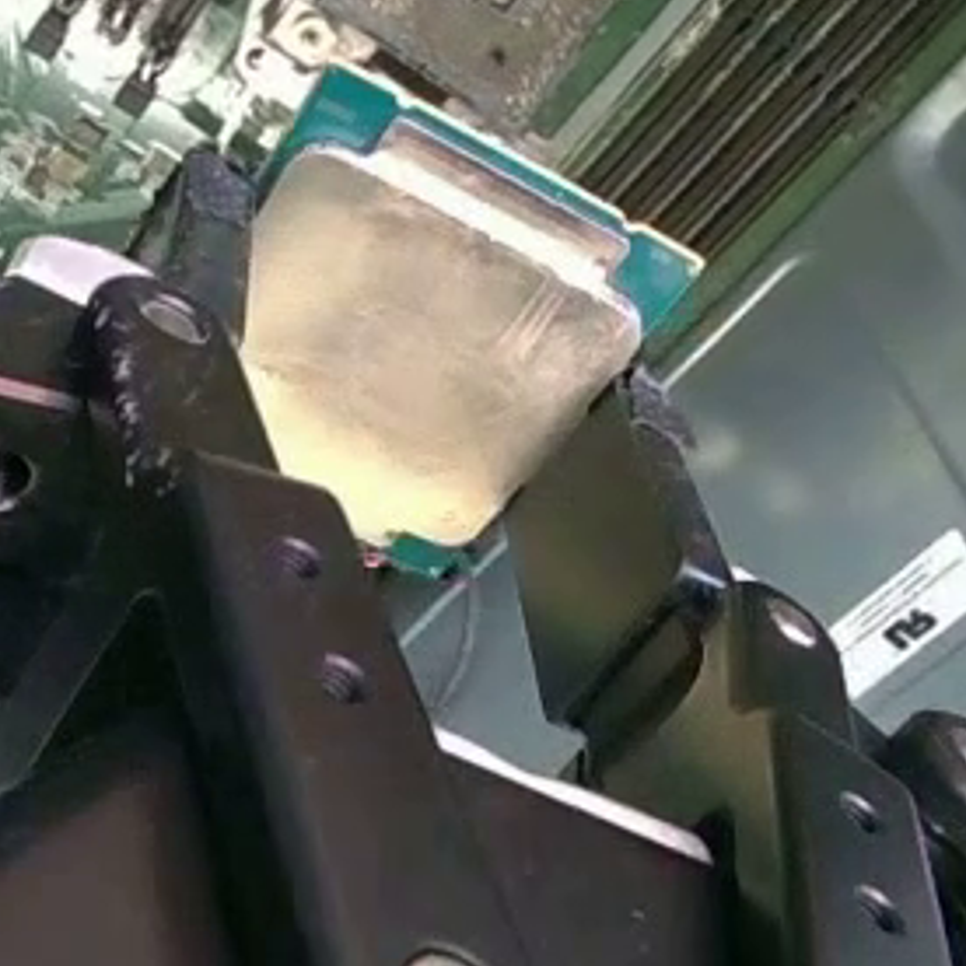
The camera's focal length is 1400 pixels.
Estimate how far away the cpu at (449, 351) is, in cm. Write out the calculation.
Physical size ≈ 4.1 cm
Edge pixels: (249, 235), (572, 423)
Apparent size = √((572 - 249)² + (423 - 235)²) = 374 px
Distance from the camera = focal length · physical size / apparent size = 1400 · 4.1 / 374 = 15.3 cm
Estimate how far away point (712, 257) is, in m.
0.311
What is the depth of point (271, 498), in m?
0.091
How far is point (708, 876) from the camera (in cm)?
9.1
